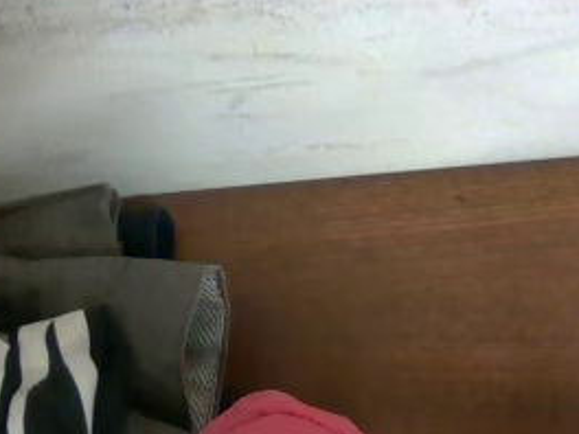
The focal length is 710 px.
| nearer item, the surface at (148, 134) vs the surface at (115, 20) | The surface at (115, 20) |
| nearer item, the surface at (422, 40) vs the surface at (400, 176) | The surface at (422, 40) |
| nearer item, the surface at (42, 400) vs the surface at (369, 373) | The surface at (42, 400) |
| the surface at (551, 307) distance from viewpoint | 30 centimetres |
